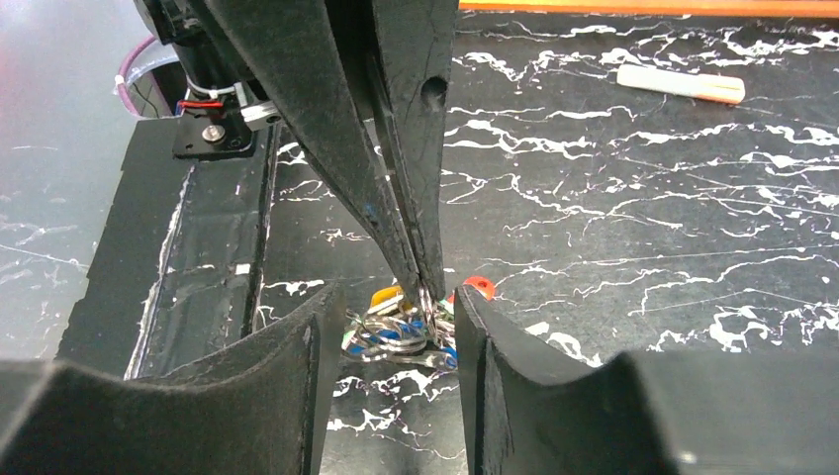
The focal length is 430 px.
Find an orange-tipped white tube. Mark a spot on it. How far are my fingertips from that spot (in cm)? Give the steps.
Where the fingertips would meet: pixel (397, 292), depth ~ 14.9 cm
Orange-tipped white tube: pixel (703, 86), depth ~ 41.4 cm
Forward = object depth - fingertip depth = 41.4 - 14.9 = 26.5 cm
Right of the fingertips ~ 28.4 cm
Down from the fingertips ~ -16.9 cm
Distance = sqrt(forward**2 + right**2 + down**2) = sqrt(26.5**2 + 28.4**2 + (-16.9)**2) = 42.4 cm
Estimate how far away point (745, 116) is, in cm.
41.1
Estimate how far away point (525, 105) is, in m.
0.417
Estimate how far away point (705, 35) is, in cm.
48.6
